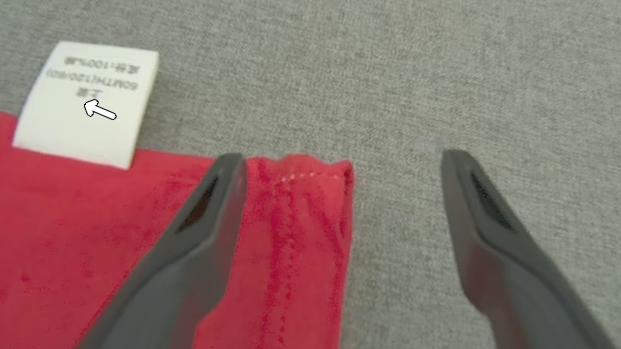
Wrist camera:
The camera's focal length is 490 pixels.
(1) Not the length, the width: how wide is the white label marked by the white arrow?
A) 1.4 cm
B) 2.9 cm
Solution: B
